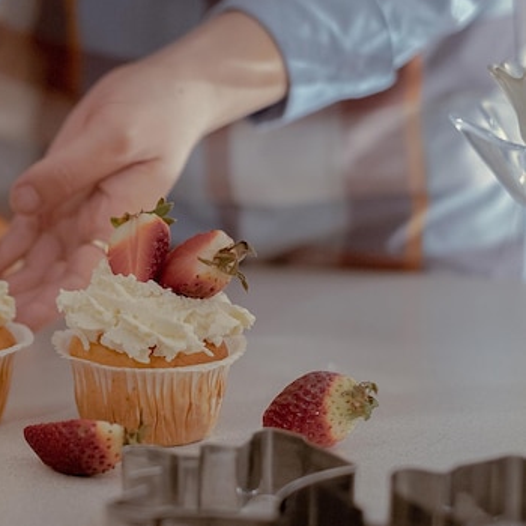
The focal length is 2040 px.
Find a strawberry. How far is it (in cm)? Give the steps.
Location: (322, 406)
Edge pixels: (262, 418), (374, 397)
Apparent size = √((374 - 262)² + (418 - 397)²) = 114 px
Physical size ≈ 4.2 cm
Depth = focal length · physical size / apparent size = 2040 · 4.2 / 114 = 75.2 cm
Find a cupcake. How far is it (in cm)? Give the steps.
Location: (155, 332)
Edge pixels: (140, 441), (161, 200)
Apparent size = √((161 - 140)² + (441 - 200)²) = 242 px
Physical size ≈ 9.0 cm
Depth = focal length · physical size / apparent size = 2040 · 9.0 / 242 = 75.9 cm
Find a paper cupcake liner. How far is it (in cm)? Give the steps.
Location: (152, 394)
Edge pixels: (74, 385), (221, 400)
Apparent size = √((221 - 74)² + (400 - 385)²) = 148 px
Physical size ≈ 5.5 cm
Depth = focal length · physical size / apparent size = 2040 · 5.5 / 148 = 75.8 cm
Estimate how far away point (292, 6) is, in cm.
92.6
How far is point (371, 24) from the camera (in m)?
0.941
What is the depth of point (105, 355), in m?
0.762
